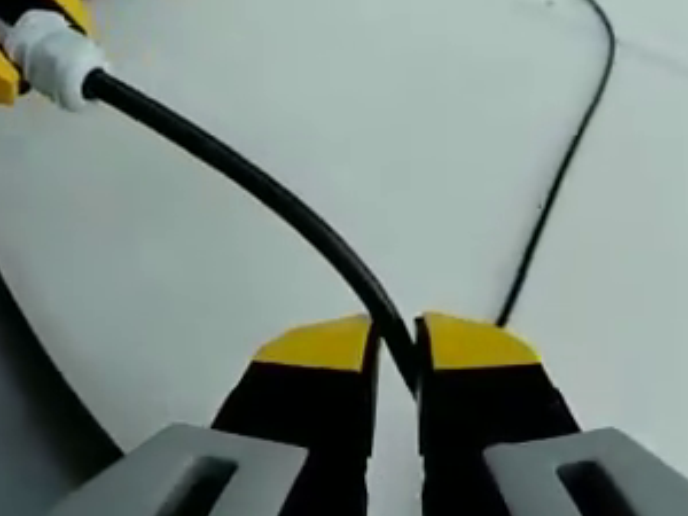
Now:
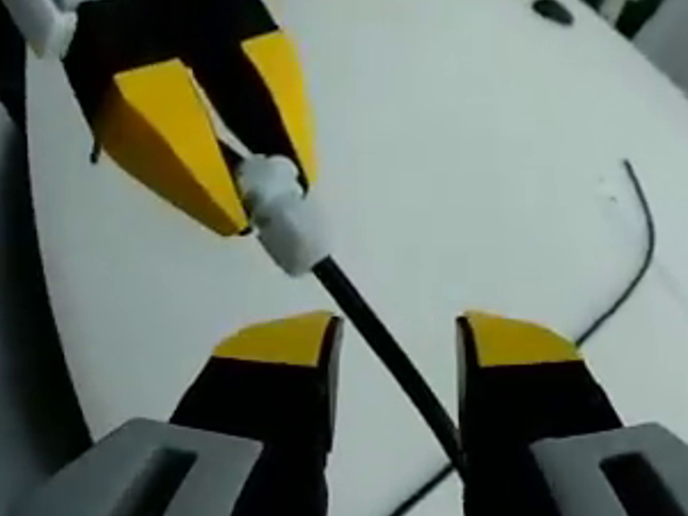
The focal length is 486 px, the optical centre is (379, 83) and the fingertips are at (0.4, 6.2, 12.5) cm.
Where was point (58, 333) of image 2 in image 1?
[47, 352]
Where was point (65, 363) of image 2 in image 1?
[59, 371]
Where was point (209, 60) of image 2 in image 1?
out of view
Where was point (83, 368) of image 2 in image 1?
[77, 367]
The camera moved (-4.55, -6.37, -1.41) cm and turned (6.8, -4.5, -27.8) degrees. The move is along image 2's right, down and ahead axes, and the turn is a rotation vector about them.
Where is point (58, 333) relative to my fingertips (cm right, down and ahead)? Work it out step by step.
Match in image 1: (47, 352)
Lens distortion: too large to triangulate
Depth by eye ≈ 23.2 cm
Right of the camera ≈ -20.7 cm
Down from the camera ≈ 16.2 cm
Offset = (right, down, depth) − fingertips = (-20.7, 16.2, 23.2) − (0.4, 6.2, 12.5) = (-21.1, 10.0, 10.7) cm
Would closing now pinch that exact spot? no
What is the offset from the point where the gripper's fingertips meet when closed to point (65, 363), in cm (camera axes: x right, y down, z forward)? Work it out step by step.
Match in image 1: (59, 371)
Lens distortion: too large to triangulate
Depth by eye ≈ 22.2 cm
Right of the camera ≈ -19.9 cm
Down from the camera ≈ 17.8 cm
Offset = (right, down, depth) − fingertips = (-19.9, 17.8, 22.2) − (0.4, 6.2, 12.5) = (-20.3, 11.6, 9.7) cm
Would closing now pinch that exact spot? no
